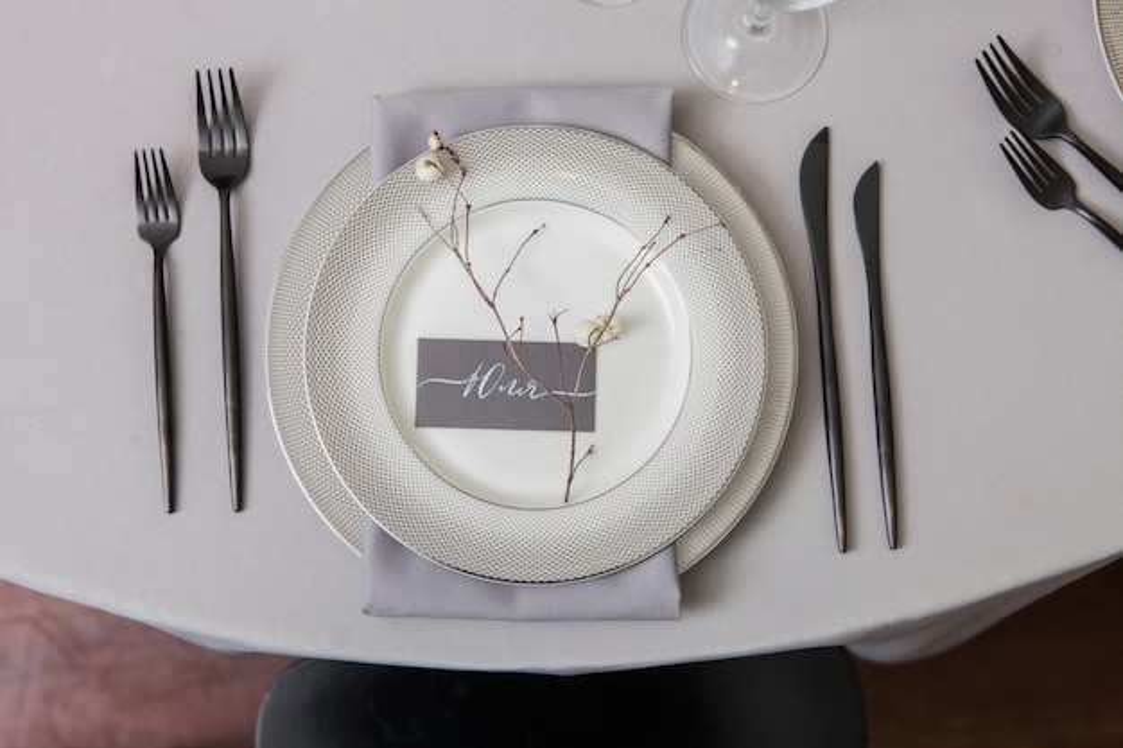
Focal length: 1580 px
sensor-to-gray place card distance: 80cm.
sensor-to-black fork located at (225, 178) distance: 83cm.
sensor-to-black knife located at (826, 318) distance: 81cm.
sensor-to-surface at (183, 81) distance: 85cm.
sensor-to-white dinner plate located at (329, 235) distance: 81cm.
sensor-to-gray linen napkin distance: 79cm.
